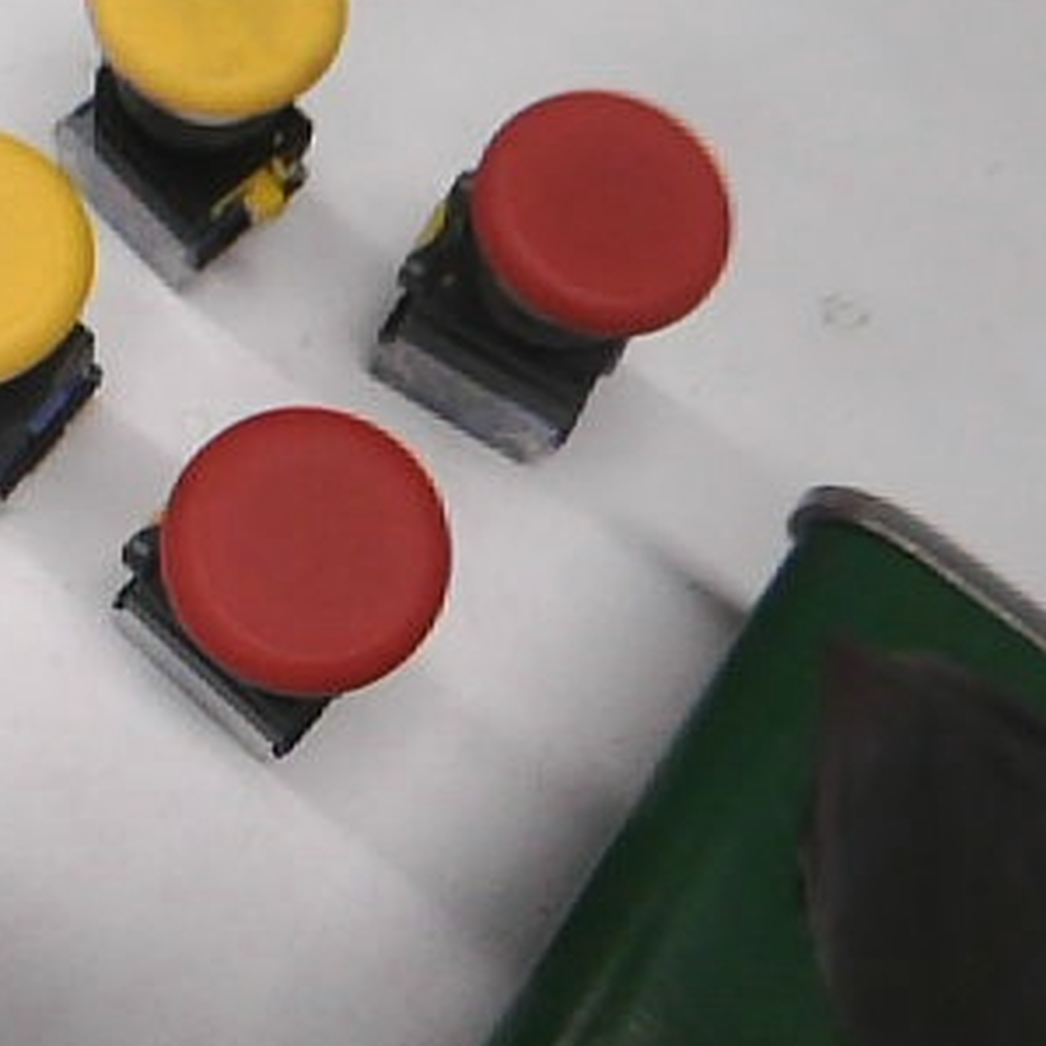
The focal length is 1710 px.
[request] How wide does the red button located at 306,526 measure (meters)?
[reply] About 0.038 m.
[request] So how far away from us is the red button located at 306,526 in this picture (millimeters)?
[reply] The red button located at 306,526 sits about 224 mm away.
